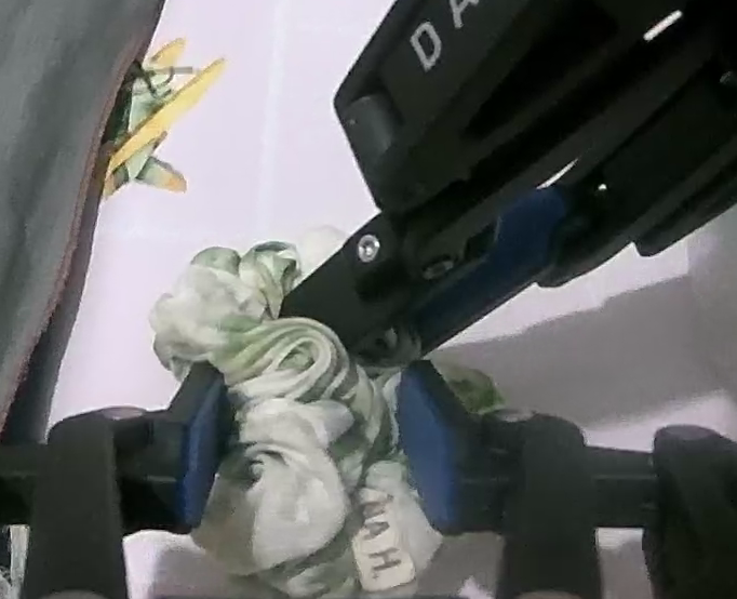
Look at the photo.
Quick check: how far is the spot at pixel 573,214 from the cloth seen at 295,448, in inches? Leave out the unit. -> 2.6
What depth would a depth sensor at the camera report for the cloth seen at 295,448, in inches? Leave out the unit. -> 5.2
What's the depth to the spot at pixel 536,548, in inches? Leave out the unit. -> 3.0
Give me the depth of the spot at pixel 71,463. In inches, please. Leave out the unit. -> 3.5
Depth estimate for the spot at pixel 566,372, please. In inches, please. Leave out the unit. -> 8.8
please estimate depth for the spot at pixel 587,227
In inches, please. Leave out the unit. -> 5.8
Find the depth of the spot at pixel 565,380. In inches, please. Leave out the unit. -> 8.8
